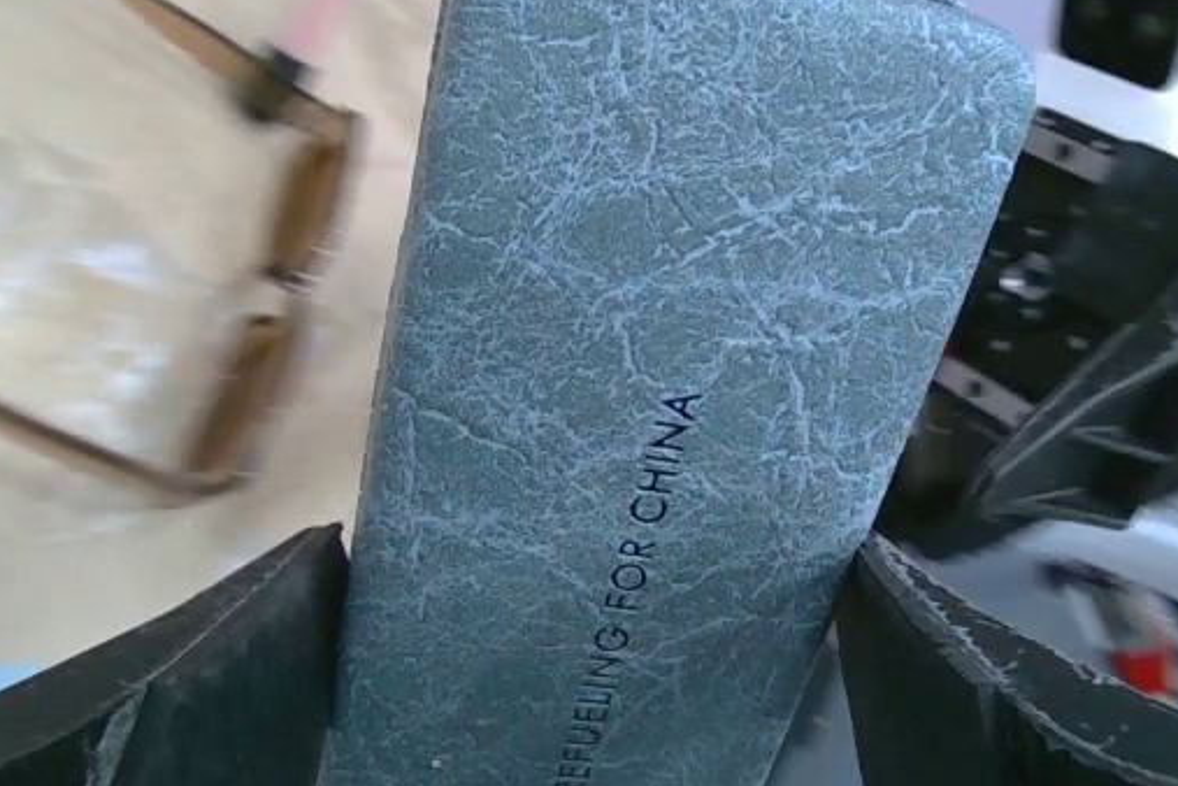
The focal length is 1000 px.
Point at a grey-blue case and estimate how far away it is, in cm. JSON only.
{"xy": [726, 117], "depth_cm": 11.3}
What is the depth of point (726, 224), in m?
0.12
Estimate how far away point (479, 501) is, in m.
0.13
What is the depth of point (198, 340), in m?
0.33
